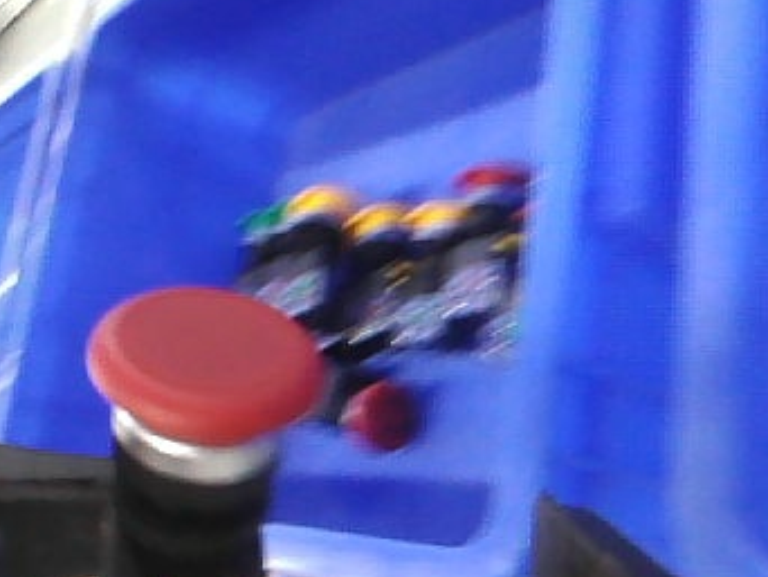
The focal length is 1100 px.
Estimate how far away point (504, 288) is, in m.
0.515
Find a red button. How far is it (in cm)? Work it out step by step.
Position in the image: (209, 367)
Endpoints: (88, 367), (322, 367)
Apparent size = 322 - 88 = 234 px
Physical size ≈ 3.7 cm
Distance = focal length * physical size / apparent size = 1100 * 3.7 / 234 = 17.4 cm
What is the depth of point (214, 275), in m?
0.725
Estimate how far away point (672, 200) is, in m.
0.318
